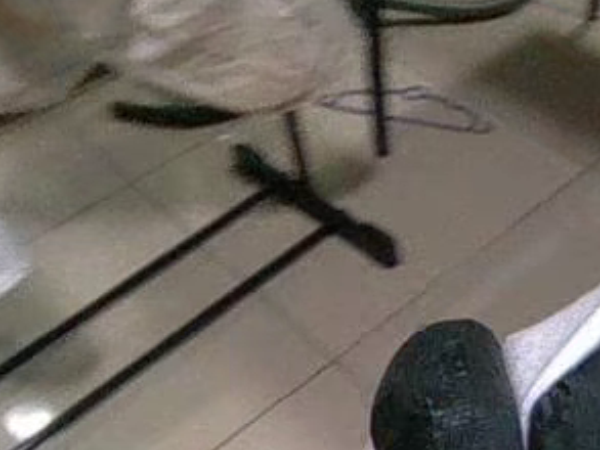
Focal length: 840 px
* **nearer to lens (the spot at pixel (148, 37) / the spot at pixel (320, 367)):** The spot at pixel (148, 37)
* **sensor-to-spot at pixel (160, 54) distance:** 38 inches
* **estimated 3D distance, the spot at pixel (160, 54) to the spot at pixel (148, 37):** 1 inch
